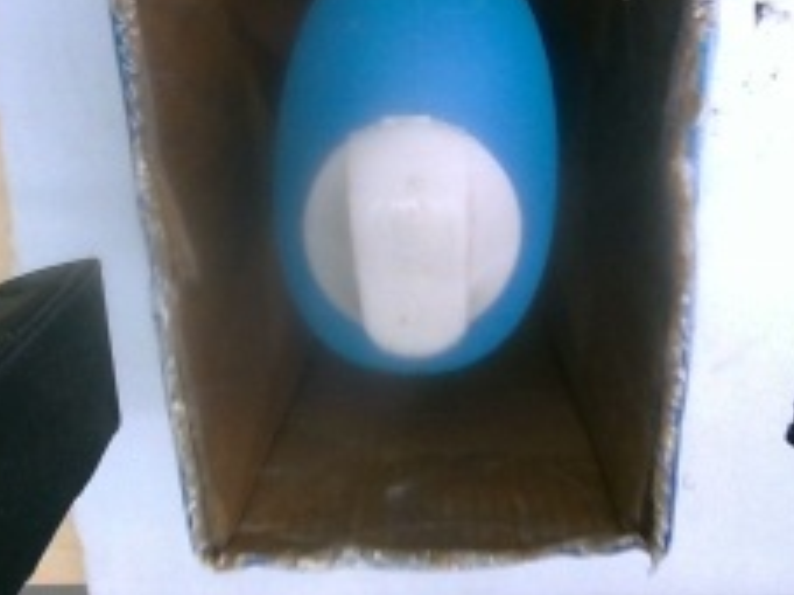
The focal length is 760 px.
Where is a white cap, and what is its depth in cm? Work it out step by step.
Location: (410, 229)
Endpoints: (334, 151), (488, 304)
Size in the image = sqrt((488 - 334)^2 + (304 - 151)^2) = 217 px
Real size ≈ 3.3 cm
Depth = focal length * real size / size in the image = 760 * 3.3 / 217 = 11.6 cm
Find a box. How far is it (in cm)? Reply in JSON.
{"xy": [494, 463], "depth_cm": 19.5}
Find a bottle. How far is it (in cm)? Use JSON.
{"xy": [417, 127], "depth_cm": 11.4}
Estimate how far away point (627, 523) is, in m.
0.159
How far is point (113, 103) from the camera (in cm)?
31.2
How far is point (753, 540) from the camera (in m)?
0.334
